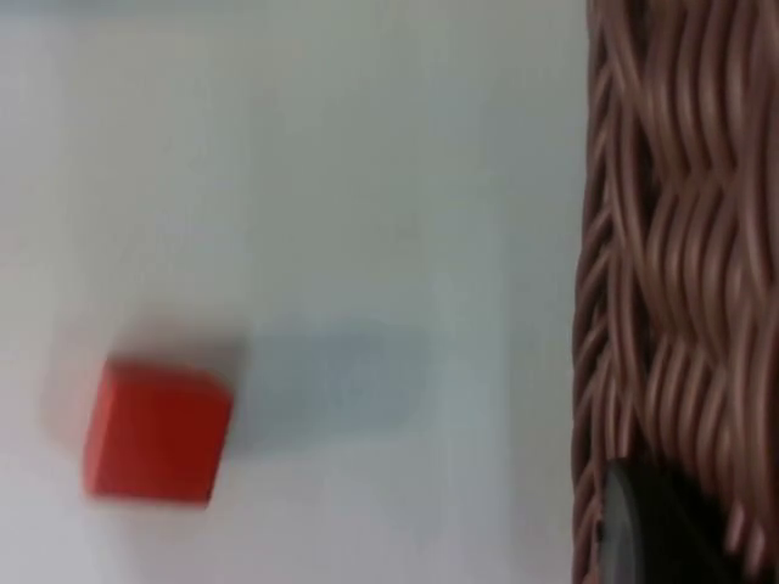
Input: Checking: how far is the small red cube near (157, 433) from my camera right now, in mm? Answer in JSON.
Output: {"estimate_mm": 181}
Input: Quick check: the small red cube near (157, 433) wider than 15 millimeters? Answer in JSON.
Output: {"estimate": true}
